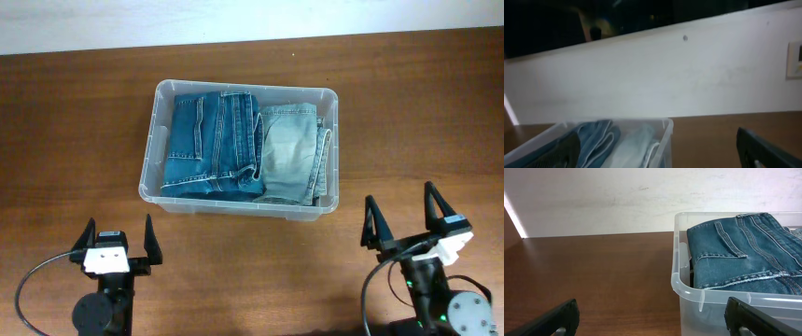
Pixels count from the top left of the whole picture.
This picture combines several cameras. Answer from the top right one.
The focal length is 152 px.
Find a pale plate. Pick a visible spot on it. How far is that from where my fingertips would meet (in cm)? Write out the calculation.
Where the fingertips would meet: pixel (651, 139), depth ~ 9.5 cm
Pale plate: pixel (794, 59), depth ~ 51.3 cm
Ahead = object depth - fingertip depth = 51.3 - 9.5 = 41.8 cm
Right of the fingertips ~ 49.0 cm
Down from the fingertips ~ -11.7 cm
Total distance = sqrt(ahead**2 + right**2 + down**2) = sqrt(41.8**2 + 49.0**2 + (-11.7)**2) = 65.5 cm
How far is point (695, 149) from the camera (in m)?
0.47
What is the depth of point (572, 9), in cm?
68.4
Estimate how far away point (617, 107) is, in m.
0.74
